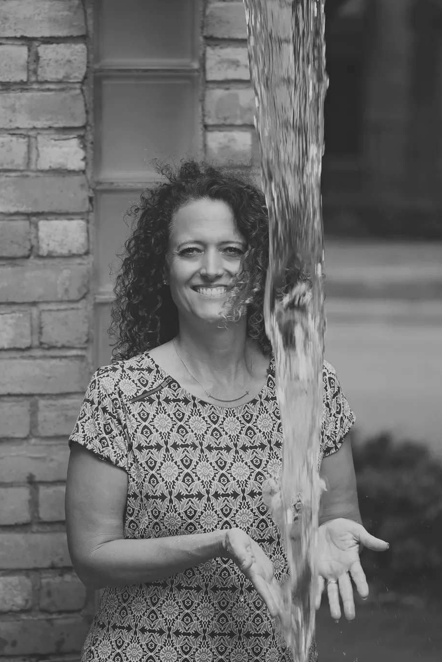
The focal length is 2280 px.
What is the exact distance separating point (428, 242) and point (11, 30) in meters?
37.2

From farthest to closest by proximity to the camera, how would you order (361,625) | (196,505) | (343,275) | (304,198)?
(343,275) > (361,625) > (304,198) > (196,505)

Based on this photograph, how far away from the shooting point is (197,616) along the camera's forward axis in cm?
457

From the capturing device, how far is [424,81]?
4922 cm

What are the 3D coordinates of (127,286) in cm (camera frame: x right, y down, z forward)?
(-21, -10, 499)

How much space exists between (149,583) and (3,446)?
142cm

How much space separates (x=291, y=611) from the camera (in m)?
4.54

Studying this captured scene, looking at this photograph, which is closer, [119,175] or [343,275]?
[119,175]

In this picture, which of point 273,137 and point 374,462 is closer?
point 273,137

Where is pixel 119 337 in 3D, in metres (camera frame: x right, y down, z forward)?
(-0.22, 0.01, 5.04)

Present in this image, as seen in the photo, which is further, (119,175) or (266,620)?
(119,175)

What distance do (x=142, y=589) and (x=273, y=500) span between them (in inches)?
12.6

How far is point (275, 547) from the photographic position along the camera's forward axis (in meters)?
4.63

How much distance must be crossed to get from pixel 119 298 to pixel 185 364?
1.19ft

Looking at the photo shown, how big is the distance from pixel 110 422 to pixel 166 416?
0.43ft

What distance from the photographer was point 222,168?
4.99 meters

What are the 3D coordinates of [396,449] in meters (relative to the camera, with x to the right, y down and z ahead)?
(1.04, 0.70, 13.47)

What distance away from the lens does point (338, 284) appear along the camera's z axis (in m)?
33.2

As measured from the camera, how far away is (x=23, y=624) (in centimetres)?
603

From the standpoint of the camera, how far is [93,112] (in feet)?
20.0

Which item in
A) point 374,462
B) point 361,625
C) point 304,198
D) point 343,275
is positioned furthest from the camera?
point 343,275

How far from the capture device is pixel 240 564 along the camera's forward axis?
4114mm

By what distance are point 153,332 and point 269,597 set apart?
3.09ft
